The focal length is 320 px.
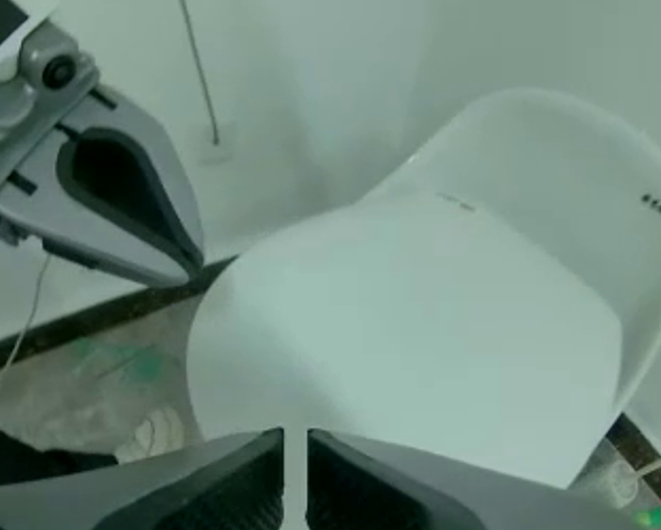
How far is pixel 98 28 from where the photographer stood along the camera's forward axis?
38.3 centimetres

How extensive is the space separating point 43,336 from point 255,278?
0.70m

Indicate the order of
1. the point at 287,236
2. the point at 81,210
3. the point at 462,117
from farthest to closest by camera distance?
the point at 462,117
the point at 287,236
the point at 81,210

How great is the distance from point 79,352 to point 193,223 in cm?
76.5

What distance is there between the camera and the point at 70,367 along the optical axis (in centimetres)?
61.0

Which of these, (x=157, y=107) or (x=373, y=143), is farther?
(x=373, y=143)

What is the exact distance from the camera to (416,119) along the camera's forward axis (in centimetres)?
91.8

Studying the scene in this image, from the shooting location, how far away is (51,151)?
0.11 meters

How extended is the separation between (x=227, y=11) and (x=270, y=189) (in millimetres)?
418

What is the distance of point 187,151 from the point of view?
2.028 feet

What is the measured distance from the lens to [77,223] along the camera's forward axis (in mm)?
117

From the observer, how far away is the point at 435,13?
725 mm

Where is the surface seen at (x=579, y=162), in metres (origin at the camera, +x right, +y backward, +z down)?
(0.326, -0.359, -0.135)

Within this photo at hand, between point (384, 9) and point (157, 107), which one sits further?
point (384, 9)

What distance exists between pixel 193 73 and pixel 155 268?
1.844ft

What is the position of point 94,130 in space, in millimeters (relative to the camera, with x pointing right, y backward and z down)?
(-119, -133, -71)

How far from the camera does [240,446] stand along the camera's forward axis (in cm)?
8.9

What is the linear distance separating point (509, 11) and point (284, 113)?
1.896ft

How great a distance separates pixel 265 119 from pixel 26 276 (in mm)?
638

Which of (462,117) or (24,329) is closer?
(462,117)

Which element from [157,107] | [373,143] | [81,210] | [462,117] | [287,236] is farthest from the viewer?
[373,143]

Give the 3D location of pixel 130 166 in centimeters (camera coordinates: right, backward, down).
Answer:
(-11.1, -15.7, -5.7)

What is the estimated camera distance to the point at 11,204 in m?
0.10
